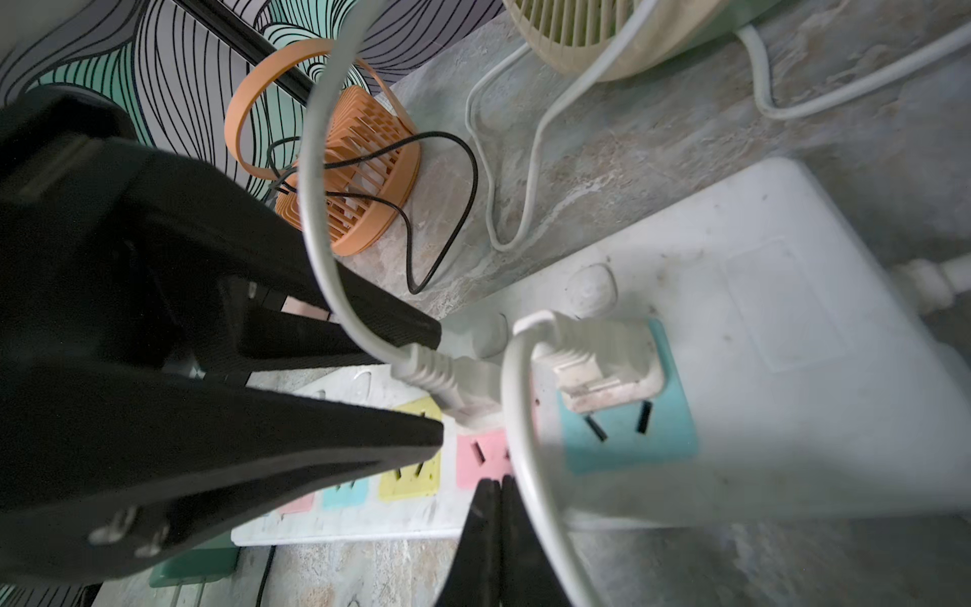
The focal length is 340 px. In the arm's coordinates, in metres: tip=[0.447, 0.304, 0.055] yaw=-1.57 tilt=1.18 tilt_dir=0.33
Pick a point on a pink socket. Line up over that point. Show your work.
Pink socket: at (480, 461)
Going straight down, the gripper lands at: (571, 508)
Offset right in the image ≈ -0.013 m
Offset up in the image ≈ 0.011 m
Image right, in the arm's axes = (cos(yaw), sin(yaw)) = (cos(-1.57), sin(-1.57)) = (0.001, -1.000)
Image up, in the arm's axes = (-sin(yaw), cos(yaw)) = (1.000, 0.001)
Move = offset right * image right + offset up * image up = -0.013 * (0.001, -1.000) + 0.011 * (1.000, 0.001) = (0.011, 0.013) m
Target = tip + move = (0.447, 0.304) + (0.011, 0.013) = (0.458, 0.317) m
Distance to move = sqrt(0.011^2 + 0.013^2) = 0.017 m
Already lined up (within 0.02 m)? 0.017 < 0.02, so yes
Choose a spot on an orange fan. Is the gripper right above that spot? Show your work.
Orange fan: at (363, 167)
Going straight down, the gripper lands at: (571, 508)
Offset right in the image ≈ -0.132 m
Offset up in the image ≈ 0.233 m
Image right, in the arm's axes = (cos(yaw), sin(yaw)) = (cos(-1.57), sin(-1.57)) = (0.001, -1.000)
Image up, in the arm's axes = (-sin(yaw), cos(yaw)) = (1.000, 0.001)
Move = offset right * image right + offset up * image up = -0.132 * (0.001, -1.000) + 0.233 * (1.000, 0.001) = (0.233, 0.132) m
Target = tip + move = (0.447, 0.304) + (0.233, 0.132) = (0.680, 0.436) m
Distance to move = sqrt(0.233^2 + 0.132^2) = 0.268 m
Lined up (within 0.02 m)? 0.268 >= 0.02, so no
